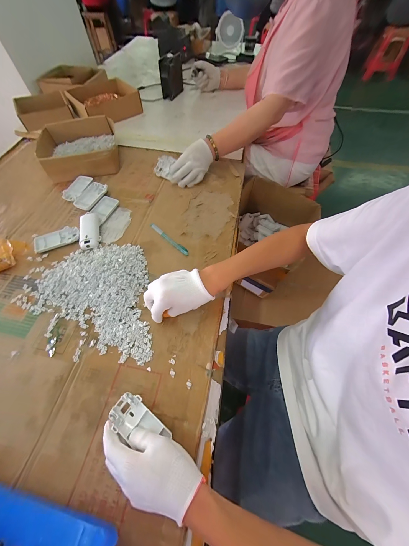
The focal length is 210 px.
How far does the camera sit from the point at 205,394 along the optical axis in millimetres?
348

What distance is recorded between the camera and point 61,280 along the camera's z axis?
426mm

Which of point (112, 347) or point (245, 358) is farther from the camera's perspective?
point (245, 358)

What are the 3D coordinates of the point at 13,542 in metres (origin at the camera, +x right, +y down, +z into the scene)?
(-0.219, 0.309, 0.239)

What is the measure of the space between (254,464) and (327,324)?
12.50 inches

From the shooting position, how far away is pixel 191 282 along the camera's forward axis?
0.348 m

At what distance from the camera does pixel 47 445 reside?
11.79 inches

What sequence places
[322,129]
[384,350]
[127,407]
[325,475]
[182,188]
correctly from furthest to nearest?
1. [322,129]
2. [182,188]
3. [325,475]
4. [127,407]
5. [384,350]

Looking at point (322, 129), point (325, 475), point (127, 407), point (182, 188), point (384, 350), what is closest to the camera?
point (384, 350)

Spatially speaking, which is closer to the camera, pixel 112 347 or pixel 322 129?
pixel 112 347

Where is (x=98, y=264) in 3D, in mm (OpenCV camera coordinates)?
(-217, -18, 425)

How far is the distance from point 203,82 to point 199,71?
0.122ft

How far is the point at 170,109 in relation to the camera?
2.564 feet

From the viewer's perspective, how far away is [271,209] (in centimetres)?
87.8

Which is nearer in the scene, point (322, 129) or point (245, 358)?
point (245, 358)

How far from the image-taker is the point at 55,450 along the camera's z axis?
29.6cm

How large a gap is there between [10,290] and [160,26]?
1210 millimetres

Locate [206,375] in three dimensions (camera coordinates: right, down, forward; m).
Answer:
(0.004, 0.178, 0.360)

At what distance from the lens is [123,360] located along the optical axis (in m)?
0.365

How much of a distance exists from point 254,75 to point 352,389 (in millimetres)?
824

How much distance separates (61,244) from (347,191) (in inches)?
70.36

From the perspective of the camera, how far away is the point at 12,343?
14.81 inches

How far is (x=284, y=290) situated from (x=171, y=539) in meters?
0.750
